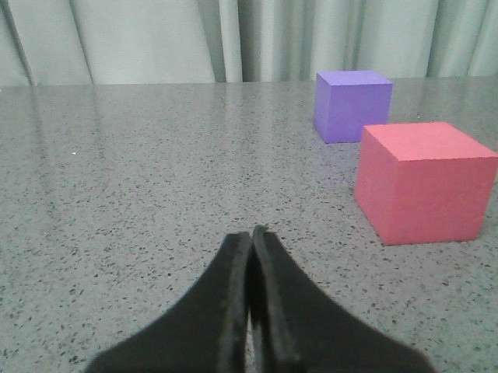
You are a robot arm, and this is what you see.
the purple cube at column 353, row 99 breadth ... 3 inches
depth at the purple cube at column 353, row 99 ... 15 inches
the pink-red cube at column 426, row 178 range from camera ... 9 inches
